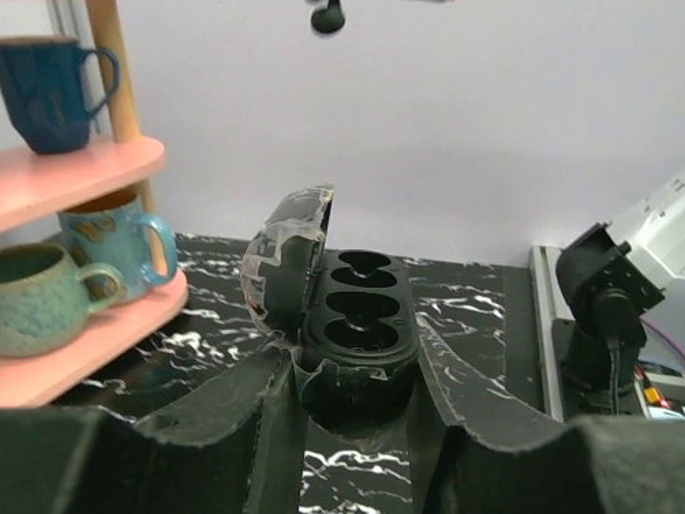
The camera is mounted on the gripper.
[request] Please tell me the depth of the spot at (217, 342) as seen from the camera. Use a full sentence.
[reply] The scene depth at the spot at (217, 342) is 59.4 cm.
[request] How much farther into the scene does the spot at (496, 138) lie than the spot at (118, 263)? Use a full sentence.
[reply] The spot at (496, 138) is more remote from the camera than the spot at (118, 263) by 15.3 cm.
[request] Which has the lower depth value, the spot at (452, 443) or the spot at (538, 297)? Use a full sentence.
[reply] Checking the spot at (452, 443) against the spot at (538, 297), the one with less depth is the spot at (452, 443).
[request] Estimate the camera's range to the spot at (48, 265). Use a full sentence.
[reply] The spot at (48, 265) is at a depth of 55.1 cm.
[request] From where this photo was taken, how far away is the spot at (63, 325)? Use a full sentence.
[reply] The spot at (63, 325) sits 52.4 cm from the camera.
